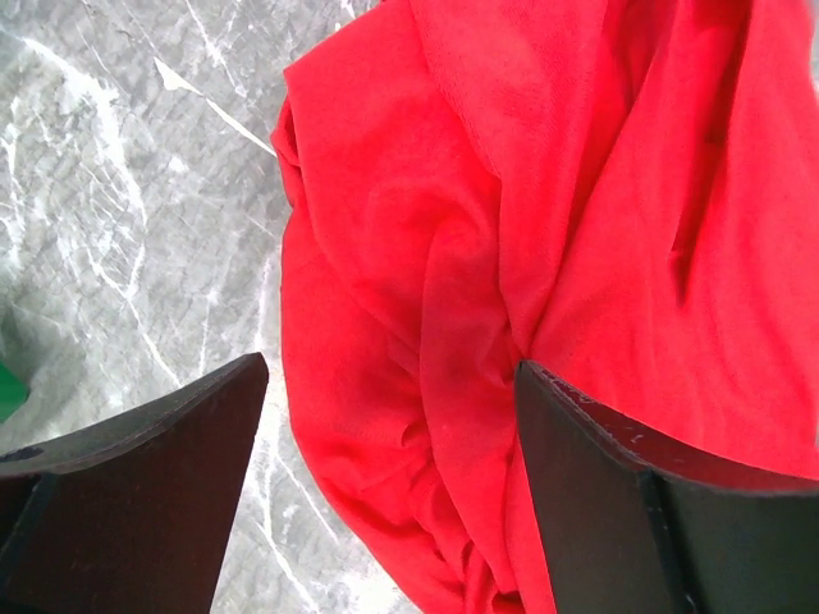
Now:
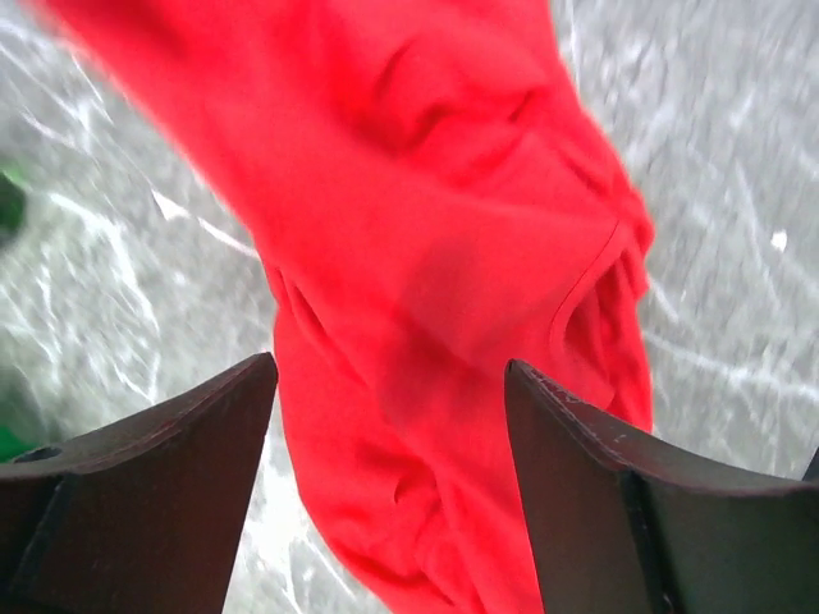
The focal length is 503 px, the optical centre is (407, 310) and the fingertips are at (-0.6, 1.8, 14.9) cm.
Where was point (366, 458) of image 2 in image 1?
[372, 393]
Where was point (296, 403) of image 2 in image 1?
[298, 320]
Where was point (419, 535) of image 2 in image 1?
[415, 481]
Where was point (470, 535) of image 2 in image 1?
[469, 490]
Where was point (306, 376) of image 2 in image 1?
[313, 293]
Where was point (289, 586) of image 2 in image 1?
[267, 521]
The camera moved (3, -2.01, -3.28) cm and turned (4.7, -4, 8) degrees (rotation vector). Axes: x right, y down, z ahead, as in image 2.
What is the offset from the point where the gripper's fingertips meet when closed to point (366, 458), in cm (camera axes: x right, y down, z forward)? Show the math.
Match in image 1: (372, 393)
Lens distortion: small
Without the rotation = (372, 393) rotated by (-4.7, 4, -8) degrees = (422, 437)
Shift in x = 422 - 366 = 56 px
Pixels from centre = 422 - 407 = 15 px
Depth = (focal length * move right - pixels from centre * move ahead) / shift = (503 * 3 - 15 * (-3.28)) / 56 = (1509 - (-49.2)) / 56 = 1558.2 / 56 = 27.8 cm
Right of the camera = (x - centre x) * depth / focal length = (366 - 407) * 27.8 / 503 = -2.3 cm
Down from the camera = (y - centre y) * depth / focal length = (458 - 310) * 27.8 / 503 = 8.2 cm
Offset = (right, down, depth) - fingertips = (-2.3, 8.2, 27.8) - (-0.6, 1.8, 14.9) = (-1.7, 6.4, 12.9) cm
If I closed now, would that point be between the fingertips? no
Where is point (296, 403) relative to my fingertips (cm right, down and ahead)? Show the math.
Match in image 1: (298, 320)
Lens distortion: small
Without the rotation = (298, 320) rotated by (-4.7, 4, -8) degrees = (339, 374)
Shift in x = 339 - 296 = 43 px
Pixels from centre = 339 - 407 = -68 px
Depth = (focal length * move right - pixels from centre * move ahead) / shift = (503 * 3 - (-68) * (-3.28)) / 43 = (1509 - 223.04) / 43 = 1285.96 / 43 = 29.9 cm
Right of the camera = (x - centre x) * depth / focal length = (296 - 407) * 29.9 / 503 = -6.6 cm
Down from the camera = (y - centre y) * depth / focal length = (403 - 310) * 29.9 / 503 = 5.5 cm
Offset = (right, down, depth) - fingertips = (-6.6, 5.5, 29.9) - (-0.6, 1.8, 14.9) = (-6.0, 3.7, 15.0) cm
If I closed now, would that point be between the fingertips? no
